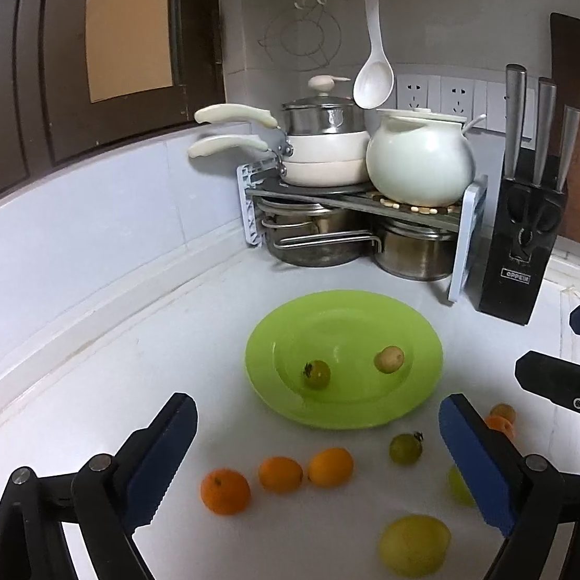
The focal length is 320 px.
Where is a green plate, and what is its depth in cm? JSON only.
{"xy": [343, 329], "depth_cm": 39.9}
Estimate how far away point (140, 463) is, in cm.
6.7
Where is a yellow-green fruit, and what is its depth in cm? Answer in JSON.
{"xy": [413, 543], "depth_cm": 15.6}
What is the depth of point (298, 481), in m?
0.229
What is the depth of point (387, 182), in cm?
38.8
